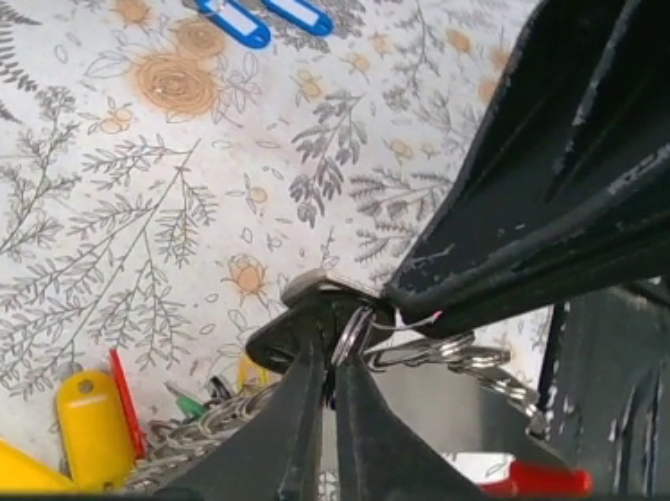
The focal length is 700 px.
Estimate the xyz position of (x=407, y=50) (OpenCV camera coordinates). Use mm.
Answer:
(47, -128, 454)

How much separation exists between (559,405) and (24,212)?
26.2cm

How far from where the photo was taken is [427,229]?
0.150 metres

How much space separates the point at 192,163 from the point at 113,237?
5.9 cm

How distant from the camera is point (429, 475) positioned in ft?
0.269

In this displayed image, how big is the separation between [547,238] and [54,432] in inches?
7.77

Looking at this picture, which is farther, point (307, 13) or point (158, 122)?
point (307, 13)

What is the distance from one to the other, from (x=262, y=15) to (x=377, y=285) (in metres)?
0.187

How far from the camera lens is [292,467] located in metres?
0.085

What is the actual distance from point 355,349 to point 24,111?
24.4cm

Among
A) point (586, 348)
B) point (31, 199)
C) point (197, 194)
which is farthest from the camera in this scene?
point (586, 348)

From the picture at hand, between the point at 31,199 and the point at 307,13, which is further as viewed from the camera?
the point at 307,13

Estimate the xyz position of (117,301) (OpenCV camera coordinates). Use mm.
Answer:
(-89, 21, 286)

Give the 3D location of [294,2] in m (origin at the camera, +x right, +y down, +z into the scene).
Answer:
(-0.025, -0.151, 0.431)

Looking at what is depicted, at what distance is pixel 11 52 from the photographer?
13.24 inches

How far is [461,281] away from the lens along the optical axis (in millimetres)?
135

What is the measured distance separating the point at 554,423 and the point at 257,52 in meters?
0.256

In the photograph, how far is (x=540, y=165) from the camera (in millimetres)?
142

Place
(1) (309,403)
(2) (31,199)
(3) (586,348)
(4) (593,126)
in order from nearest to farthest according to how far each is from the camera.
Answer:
(1) (309,403)
(4) (593,126)
(2) (31,199)
(3) (586,348)

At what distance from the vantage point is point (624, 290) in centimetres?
39.9

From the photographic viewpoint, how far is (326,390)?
13.2cm

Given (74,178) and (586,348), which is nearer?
(74,178)

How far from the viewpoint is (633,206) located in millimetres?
120
